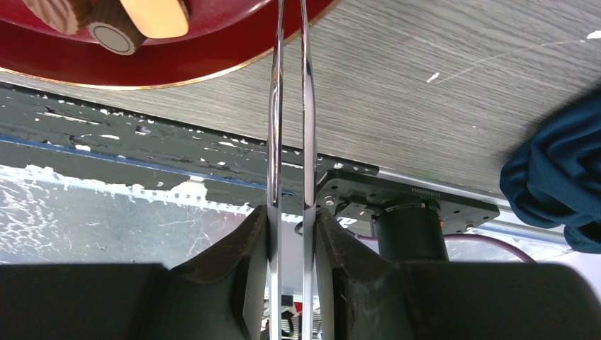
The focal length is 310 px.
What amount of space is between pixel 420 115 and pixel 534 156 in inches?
3.51

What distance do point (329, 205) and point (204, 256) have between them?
9.45 inches

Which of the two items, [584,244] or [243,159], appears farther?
[584,244]

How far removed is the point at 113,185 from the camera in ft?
0.979

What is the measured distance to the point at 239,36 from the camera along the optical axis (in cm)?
15.3

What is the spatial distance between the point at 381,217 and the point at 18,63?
29.0 cm

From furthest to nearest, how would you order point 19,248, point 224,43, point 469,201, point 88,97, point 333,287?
point 19,248
point 469,201
point 88,97
point 224,43
point 333,287

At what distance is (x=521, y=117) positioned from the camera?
0.216 m

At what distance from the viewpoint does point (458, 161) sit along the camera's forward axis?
26.3cm

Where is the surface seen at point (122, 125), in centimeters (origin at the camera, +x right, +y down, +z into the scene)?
(-13.2, -3.7, 23.1)

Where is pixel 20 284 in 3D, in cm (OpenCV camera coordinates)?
(-3.0, 1.2, 3.3)

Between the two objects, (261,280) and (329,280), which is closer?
(329,280)

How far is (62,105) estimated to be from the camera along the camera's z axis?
8.44 inches

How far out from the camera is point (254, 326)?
9.4cm

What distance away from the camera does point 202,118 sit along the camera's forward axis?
8.81 inches

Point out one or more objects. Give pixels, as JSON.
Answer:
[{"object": "metal tweezers", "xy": [273, 106]}]

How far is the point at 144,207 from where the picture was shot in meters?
0.340

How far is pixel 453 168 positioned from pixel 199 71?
22.6cm
